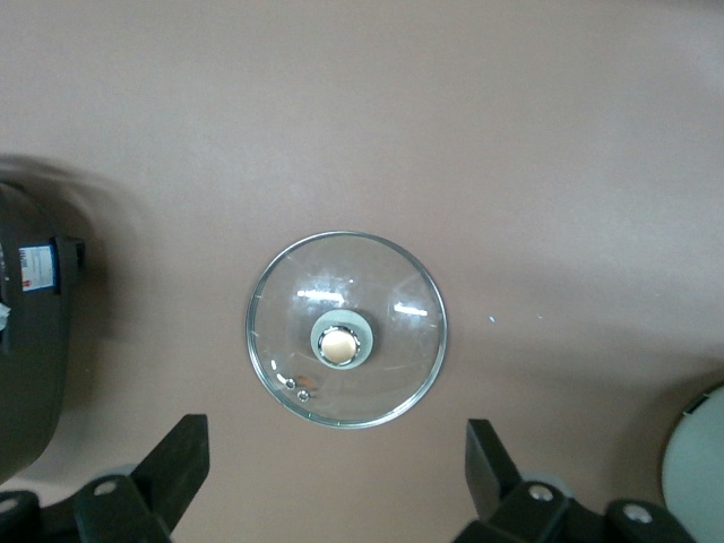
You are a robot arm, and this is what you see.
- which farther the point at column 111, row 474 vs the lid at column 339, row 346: the lid at column 339, row 346
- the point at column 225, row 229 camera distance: 52.4 cm
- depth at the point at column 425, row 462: 54.1 cm
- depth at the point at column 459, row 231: 50.8 cm
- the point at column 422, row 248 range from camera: 51.2 cm
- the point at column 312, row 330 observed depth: 49.5 cm
